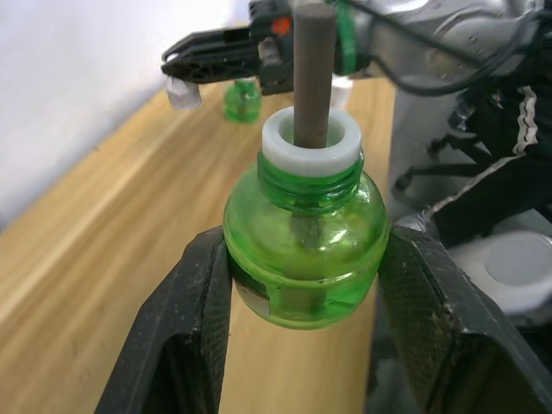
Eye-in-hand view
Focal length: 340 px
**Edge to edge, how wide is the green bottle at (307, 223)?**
3.8 centimetres

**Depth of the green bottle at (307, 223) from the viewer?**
7.1 centimetres

